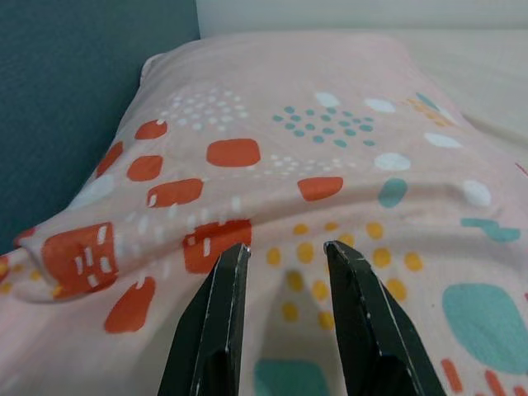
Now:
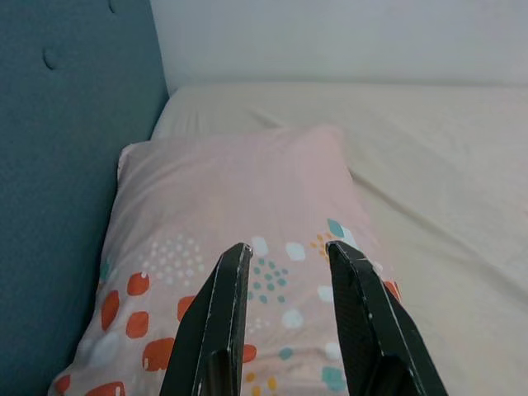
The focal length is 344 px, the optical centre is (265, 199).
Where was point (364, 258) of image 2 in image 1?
on the gripper
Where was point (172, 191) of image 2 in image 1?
[203, 63]
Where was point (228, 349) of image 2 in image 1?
on the gripper
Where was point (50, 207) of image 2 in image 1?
[46, 62]
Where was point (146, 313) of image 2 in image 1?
[159, 157]
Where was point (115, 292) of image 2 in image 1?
[119, 143]
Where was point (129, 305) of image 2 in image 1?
[136, 149]
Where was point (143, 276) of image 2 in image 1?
[158, 123]
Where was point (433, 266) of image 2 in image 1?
out of view
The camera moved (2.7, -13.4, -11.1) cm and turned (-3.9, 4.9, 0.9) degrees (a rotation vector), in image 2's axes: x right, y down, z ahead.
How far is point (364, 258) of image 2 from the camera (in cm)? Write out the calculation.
In image 1: it moves with the camera, so can't triangulate
Depth by eye ≈ 9.4 cm
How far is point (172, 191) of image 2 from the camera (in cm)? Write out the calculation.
In image 1: (203, 63)
Lens distortion: small
Without the rotation = (203, 63) rotated by (3.9, -4.9, -0.9) degrees = (167, 33)
Shift in y = 33 − 191 = -158 px
Pixels from centre = 33 − 199 = -166 px
Depth = (focal length × move down − pixels from centre × move ahead) ÷ shift = (344 × (-13.4) − (-166) × (-11.1)) ÷ (-158) = (-4609.6 − 1842.6) ÷ (-158) = -6452.2 ÷ (-158) = 40.8 cm
